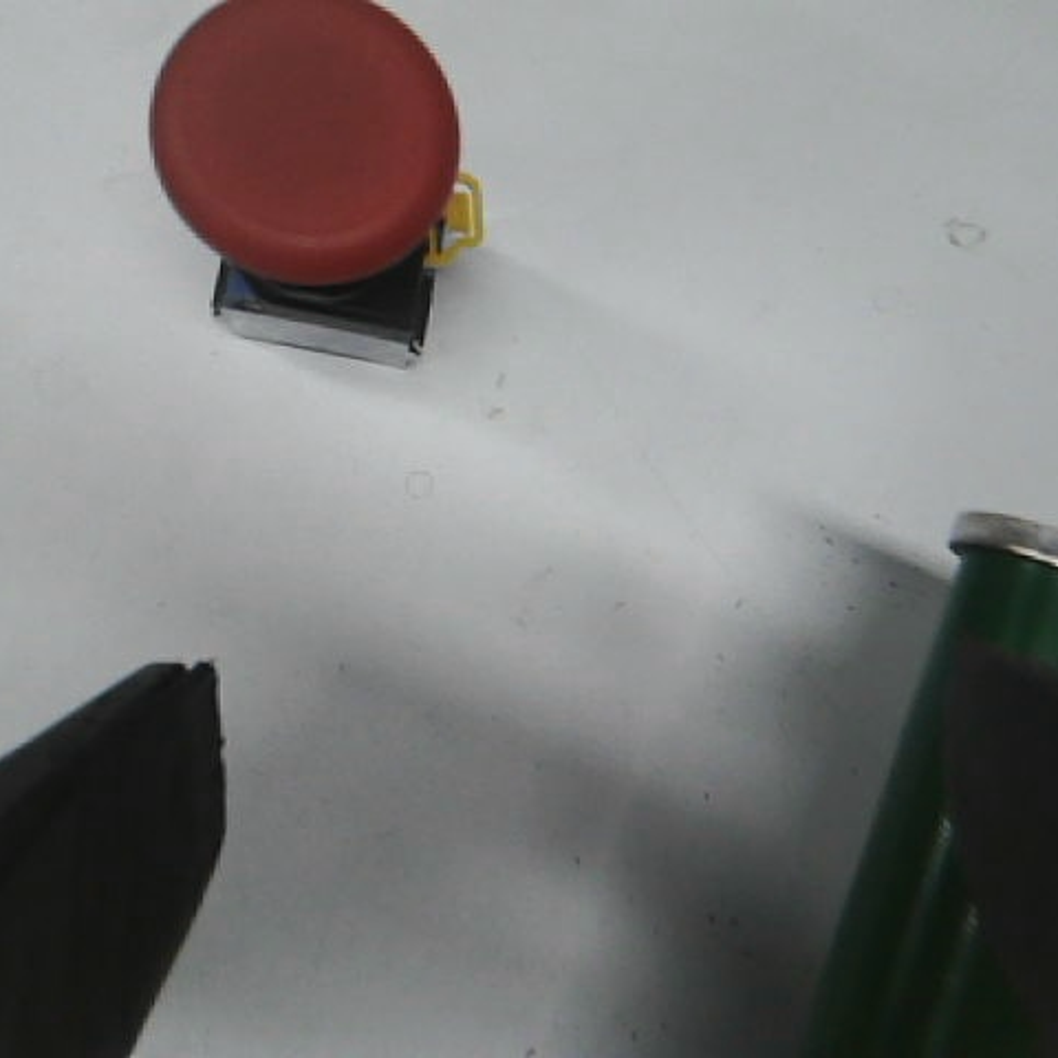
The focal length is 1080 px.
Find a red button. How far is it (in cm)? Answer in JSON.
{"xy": [303, 122], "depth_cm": 13.6}
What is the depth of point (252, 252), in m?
0.135
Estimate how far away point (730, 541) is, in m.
0.216
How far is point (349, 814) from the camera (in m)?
0.200
